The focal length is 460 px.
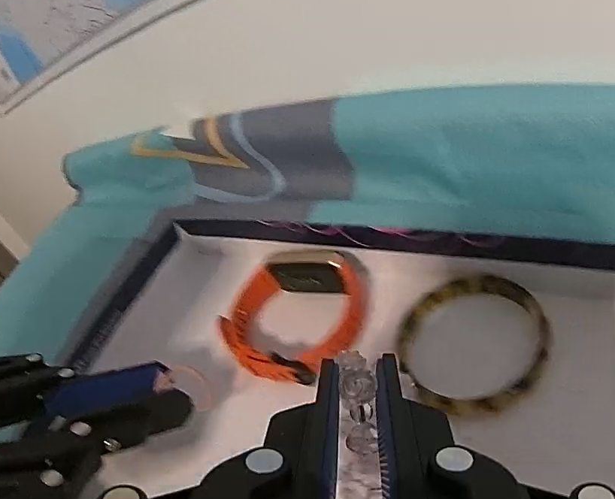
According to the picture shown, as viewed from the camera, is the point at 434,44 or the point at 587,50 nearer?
the point at 587,50

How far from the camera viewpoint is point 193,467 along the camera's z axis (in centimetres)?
18.9

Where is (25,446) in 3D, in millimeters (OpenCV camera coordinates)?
(-101, 67, 129)

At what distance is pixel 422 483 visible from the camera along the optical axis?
0.072m

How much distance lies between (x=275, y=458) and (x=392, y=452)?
0.075 ft

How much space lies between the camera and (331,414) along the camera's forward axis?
3.76 inches

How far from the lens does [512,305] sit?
0.574ft

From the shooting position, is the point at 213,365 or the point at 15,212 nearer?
the point at 213,365

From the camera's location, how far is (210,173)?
38.9 centimetres

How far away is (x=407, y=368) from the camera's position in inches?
6.77

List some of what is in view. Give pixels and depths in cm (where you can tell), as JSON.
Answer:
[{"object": "tortoiseshell bangle", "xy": [472, 341]}, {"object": "wall", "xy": [251, 40], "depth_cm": 28.6}, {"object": "orange smartwatch", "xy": [303, 319], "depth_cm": 22.2}, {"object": "clear crystal bead bracelet", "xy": [359, 416]}]

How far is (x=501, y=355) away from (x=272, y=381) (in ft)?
0.331

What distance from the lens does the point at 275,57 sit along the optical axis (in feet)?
0.943

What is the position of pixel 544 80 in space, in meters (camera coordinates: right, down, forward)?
(0.120, -0.088, 0.203)

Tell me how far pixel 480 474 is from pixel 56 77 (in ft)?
1.805

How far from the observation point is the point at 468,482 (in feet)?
0.218

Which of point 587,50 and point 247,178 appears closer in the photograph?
point 587,50

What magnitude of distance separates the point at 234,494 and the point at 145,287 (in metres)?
0.231
